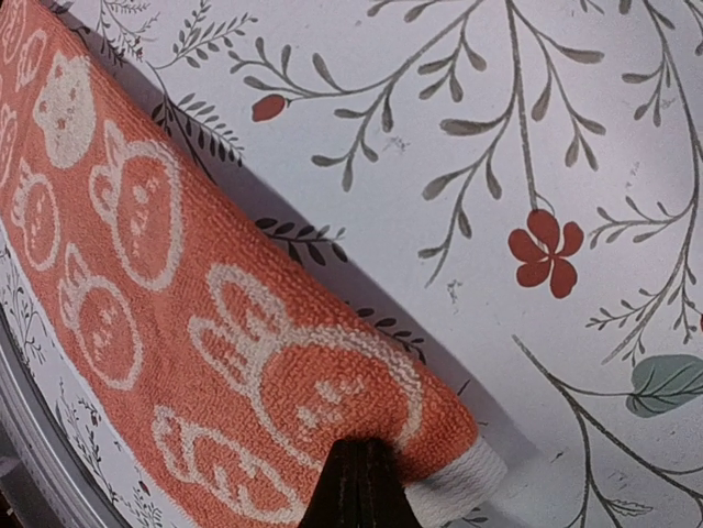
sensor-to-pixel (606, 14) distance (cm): 6.2
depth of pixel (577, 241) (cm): 7.3
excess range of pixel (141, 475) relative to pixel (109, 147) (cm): 3.2
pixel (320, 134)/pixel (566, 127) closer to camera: pixel (566, 127)
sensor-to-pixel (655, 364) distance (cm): 6.7
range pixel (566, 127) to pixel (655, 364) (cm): 6.0
